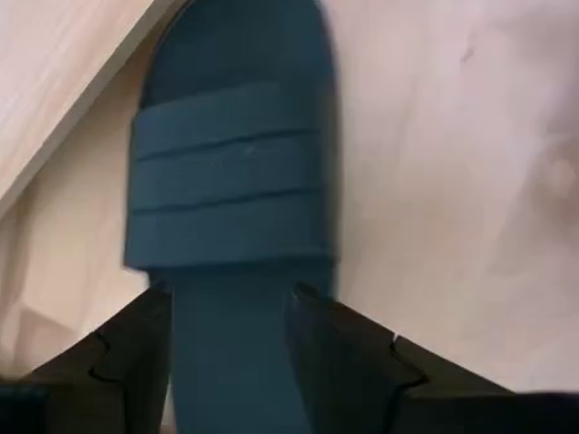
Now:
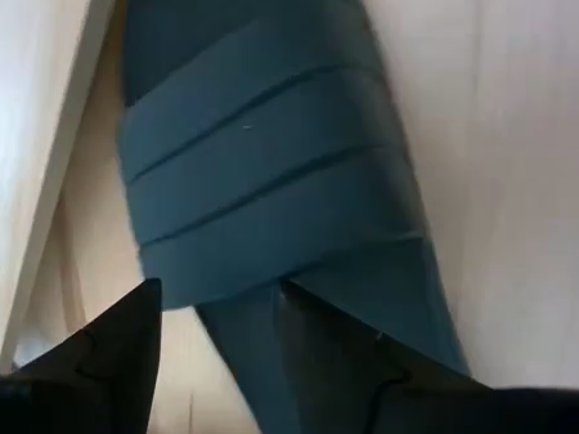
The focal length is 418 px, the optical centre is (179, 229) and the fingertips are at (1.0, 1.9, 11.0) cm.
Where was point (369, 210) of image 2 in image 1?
[305, 232]
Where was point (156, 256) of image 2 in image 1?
[140, 224]
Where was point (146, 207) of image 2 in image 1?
[143, 184]
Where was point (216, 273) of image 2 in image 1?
[183, 250]
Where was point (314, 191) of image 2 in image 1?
[274, 210]
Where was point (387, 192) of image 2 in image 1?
[318, 223]
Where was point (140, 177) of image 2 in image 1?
[144, 161]
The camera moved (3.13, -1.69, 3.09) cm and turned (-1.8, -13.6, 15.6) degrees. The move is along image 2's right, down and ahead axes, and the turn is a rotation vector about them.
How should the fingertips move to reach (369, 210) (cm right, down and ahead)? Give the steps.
In image 1: (305, 232)
Lens distortion: small
Corrected for the turn = (305, 232) rotated by (1.8, 13.6, -15.6) degrees = (417, 166)
Shift in x = 417 - 369 = 48 px
Pixels from centre = 417 - 179 = 238 px
Depth = (focal length * move right - pixels from centre * move ahead) / shift = (418 * 3.13 - 238 * 3.09) / 48 = (1308.34 - 735.42) / 48 = 572.92 / 48 = 11.9 cm
Right of the camera = (x - centre x) * depth / focal length = (369 - 179) * 11.9 / 418 = 5.4 cm
Down from the camera = (y - centre y) * depth / focal length = (210 - 229) * 11.9 / 418 = -0.5 cm
Offset = (right, down, depth) - fingertips = (5.4, -0.5, 11.9) - (1.0, 1.9, 11.0) = (4.4, -2.4, 0.9) cm
Is that point where the fingertips would close? no
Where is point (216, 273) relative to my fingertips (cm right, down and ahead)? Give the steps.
In image 1: (183, 250)
Lens distortion: small
Corrected for the turn = (183, 250) rotated by (1.8, 13.6, -15.6) degrees = (287, 222)
Shift in x = 287 - 216 = 71 px
Pixels from centre = 287 - 179 = 108 px
Depth = (focal length * move right - pixels from centre * move ahead) / shift = (418 * 3.13 - 108 * 3.09) / 71 = (1308.34 - 333.72) / 71 = 974.62 / 71 = 13.7 cm
Right of the camera = (x - centre x) * depth / focal length = (216 - 179) * 13.7 / 418 = 1.2 cm
Down from the camera = (y - centre y) * depth / focal length = (273 - 229) * 13.7 / 418 = 1.4 cm
Offset = (right, down, depth) - fingertips = (1.2, 1.4, 13.7) - (1.0, 1.9, 11.0) = (0.2, -0.5, 2.7) cm
Is that point where the fingertips would close? no
